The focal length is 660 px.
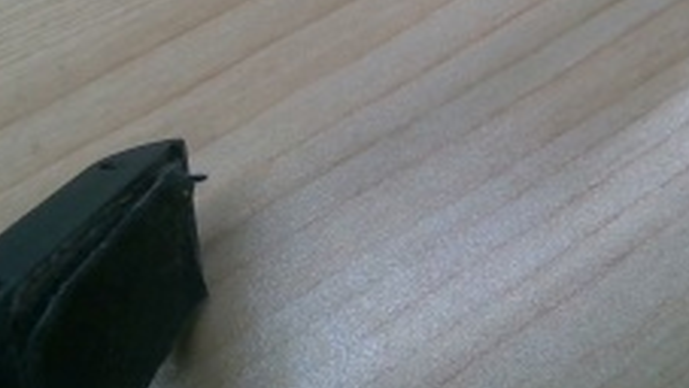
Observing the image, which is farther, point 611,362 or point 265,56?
point 265,56

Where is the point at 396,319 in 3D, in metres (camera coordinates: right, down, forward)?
(0.008, 0.018, 0.098)

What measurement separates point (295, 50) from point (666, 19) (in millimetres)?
66

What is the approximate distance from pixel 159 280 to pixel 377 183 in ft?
0.123

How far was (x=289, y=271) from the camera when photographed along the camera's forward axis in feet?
0.336

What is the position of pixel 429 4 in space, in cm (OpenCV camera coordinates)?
(1.5, -3.4, 11.6)

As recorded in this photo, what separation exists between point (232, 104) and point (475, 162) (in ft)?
0.138

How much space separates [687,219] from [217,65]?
82mm

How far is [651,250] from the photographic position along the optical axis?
9.6cm

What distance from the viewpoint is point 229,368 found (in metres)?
0.099

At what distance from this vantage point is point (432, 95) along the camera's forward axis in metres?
0.110

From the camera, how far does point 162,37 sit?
0.395 ft

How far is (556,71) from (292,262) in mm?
54

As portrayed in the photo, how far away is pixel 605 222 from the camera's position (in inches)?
3.86

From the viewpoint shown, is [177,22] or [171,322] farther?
[177,22]

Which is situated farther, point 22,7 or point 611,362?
point 22,7

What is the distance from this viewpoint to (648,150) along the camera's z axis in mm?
101

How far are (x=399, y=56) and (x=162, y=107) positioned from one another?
0.041 metres

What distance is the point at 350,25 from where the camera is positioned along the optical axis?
11.6cm

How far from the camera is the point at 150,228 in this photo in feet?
0.260

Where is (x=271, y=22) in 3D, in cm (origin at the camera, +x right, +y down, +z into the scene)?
(-1.3, -3.1, 11.9)
